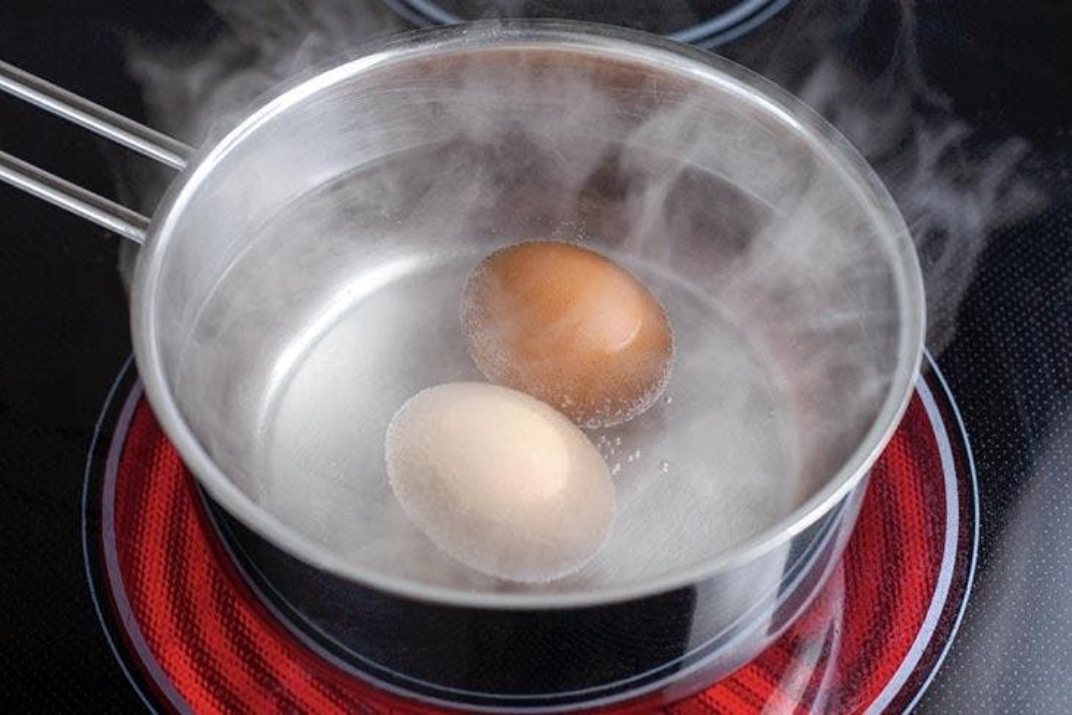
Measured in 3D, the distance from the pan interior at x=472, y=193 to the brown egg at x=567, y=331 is 8 cm.
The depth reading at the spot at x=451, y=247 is 53 cm.
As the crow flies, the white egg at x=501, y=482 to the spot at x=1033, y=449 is 14 cm.
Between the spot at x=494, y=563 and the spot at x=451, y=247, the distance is 12 cm.
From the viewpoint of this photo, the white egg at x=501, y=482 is 42 cm away.
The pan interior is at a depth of 52 cm.
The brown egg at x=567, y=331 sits 45 cm from the camera.
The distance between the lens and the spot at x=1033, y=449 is 47 cm.
